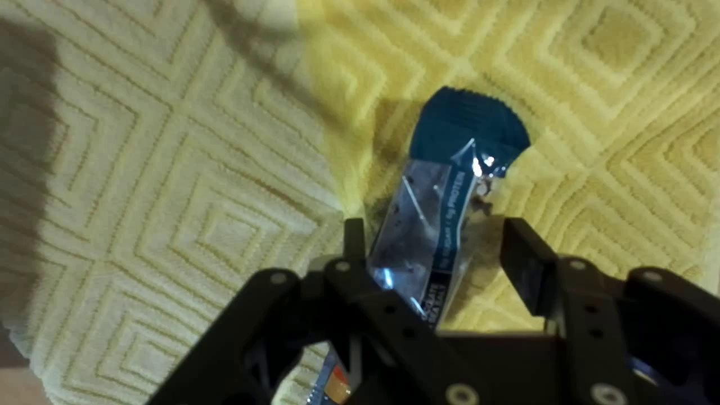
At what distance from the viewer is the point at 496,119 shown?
0.462ft

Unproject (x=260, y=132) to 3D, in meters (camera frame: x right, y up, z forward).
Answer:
(-0.041, 0.028, 0.164)

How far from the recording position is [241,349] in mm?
89

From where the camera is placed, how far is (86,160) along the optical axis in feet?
0.530

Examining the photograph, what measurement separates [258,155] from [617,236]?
16.9cm

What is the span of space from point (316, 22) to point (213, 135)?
0.192ft

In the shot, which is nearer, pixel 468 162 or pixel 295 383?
pixel 468 162

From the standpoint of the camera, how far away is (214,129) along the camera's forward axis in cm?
16.2

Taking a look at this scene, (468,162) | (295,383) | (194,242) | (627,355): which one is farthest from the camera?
(295,383)

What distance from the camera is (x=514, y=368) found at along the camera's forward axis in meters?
0.086

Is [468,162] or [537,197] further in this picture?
[537,197]

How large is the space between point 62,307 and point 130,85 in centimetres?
10.5

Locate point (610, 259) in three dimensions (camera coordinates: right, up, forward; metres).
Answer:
(0.121, -0.027, 0.202)

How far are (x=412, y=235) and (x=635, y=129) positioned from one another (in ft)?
0.341

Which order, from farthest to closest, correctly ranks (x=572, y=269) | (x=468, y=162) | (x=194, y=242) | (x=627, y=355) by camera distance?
(x=194, y=242)
(x=468, y=162)
(x=572, y=269)
(x=627, y=355)

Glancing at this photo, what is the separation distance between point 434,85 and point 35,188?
0.162m

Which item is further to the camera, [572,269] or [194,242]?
[194,242]

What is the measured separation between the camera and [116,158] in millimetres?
162

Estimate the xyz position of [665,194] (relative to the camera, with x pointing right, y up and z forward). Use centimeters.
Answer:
(13.8, 0.4, 18.8)

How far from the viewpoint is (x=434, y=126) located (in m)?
0.143

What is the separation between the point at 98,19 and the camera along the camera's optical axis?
0.479 feet

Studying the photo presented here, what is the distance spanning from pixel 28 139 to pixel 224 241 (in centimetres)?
8.1

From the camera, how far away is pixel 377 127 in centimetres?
16.6
